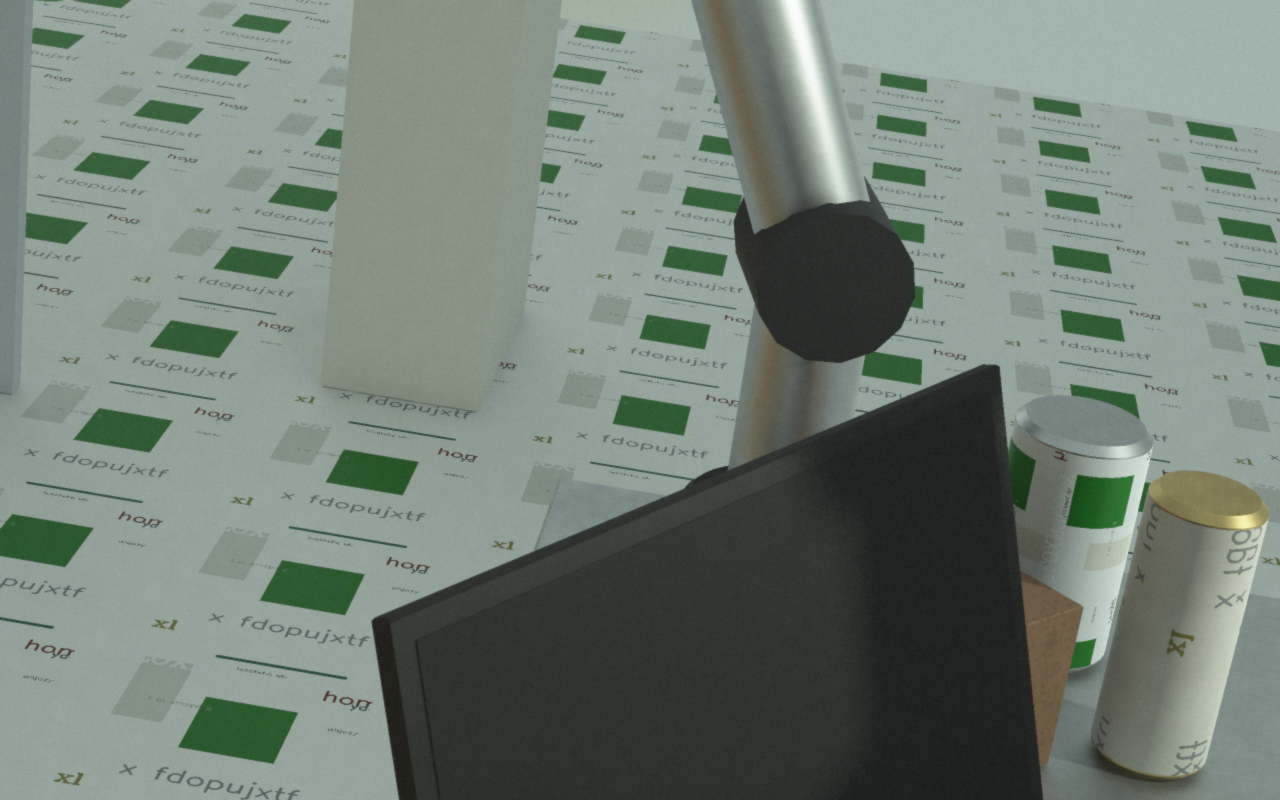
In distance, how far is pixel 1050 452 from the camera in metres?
1.15

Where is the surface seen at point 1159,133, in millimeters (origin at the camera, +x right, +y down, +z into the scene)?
(1124, -576, 5318)

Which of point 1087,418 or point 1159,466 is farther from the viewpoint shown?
point 1159,466

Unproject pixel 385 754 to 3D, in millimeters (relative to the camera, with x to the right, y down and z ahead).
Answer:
(-273, 381, 2642)

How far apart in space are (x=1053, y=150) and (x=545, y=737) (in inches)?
175.19

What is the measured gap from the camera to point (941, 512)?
3.106 feet

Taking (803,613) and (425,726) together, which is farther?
(803,613)

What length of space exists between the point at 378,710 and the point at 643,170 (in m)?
2.06

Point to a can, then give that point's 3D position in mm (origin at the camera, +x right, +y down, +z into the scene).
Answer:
(1078, 503), at (205, 48, 1150)

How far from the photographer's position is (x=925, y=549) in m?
0.94

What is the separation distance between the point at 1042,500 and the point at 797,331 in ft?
0.46

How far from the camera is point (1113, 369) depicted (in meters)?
3.98

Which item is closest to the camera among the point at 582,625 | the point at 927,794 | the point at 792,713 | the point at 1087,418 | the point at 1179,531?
the point at 582,625

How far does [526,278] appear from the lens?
3.83m

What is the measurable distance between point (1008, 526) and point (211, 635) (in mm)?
1960

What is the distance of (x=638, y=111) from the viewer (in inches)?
195.19

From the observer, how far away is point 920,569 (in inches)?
36.88

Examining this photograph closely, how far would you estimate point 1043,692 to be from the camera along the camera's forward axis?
108.4cm
